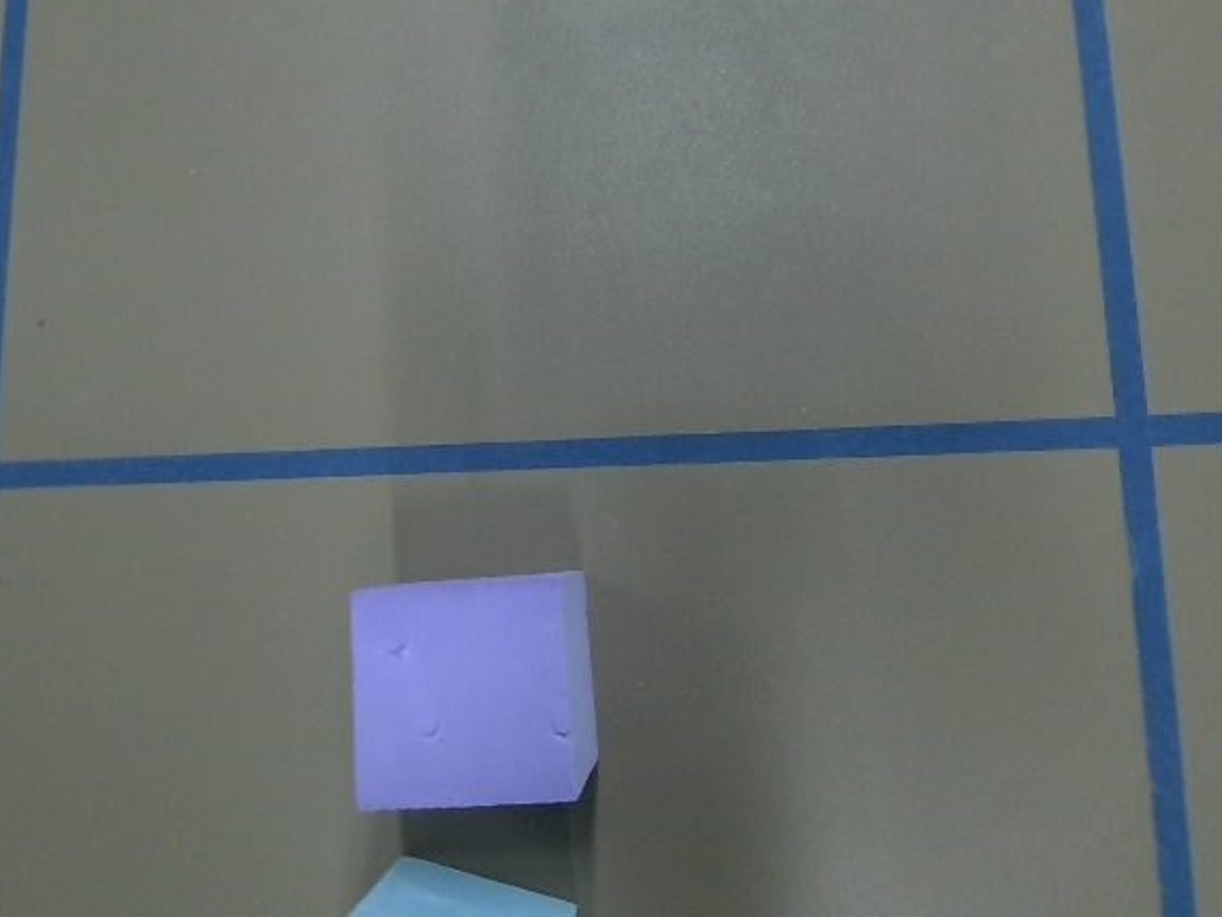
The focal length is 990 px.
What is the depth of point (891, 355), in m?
0.34
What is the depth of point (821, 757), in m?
0.32
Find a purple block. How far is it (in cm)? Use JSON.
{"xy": [473, 691], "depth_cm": 27.5}
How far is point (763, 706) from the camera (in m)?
0.32
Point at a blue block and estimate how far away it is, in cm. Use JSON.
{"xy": [417, 886], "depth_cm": 30.8}
